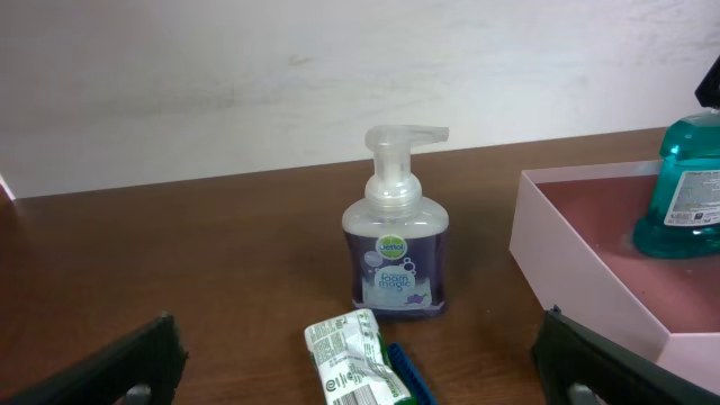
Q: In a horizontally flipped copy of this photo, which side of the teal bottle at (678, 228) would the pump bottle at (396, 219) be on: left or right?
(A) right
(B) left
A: A
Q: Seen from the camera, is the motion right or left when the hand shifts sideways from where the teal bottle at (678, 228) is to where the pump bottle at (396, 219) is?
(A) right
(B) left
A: B
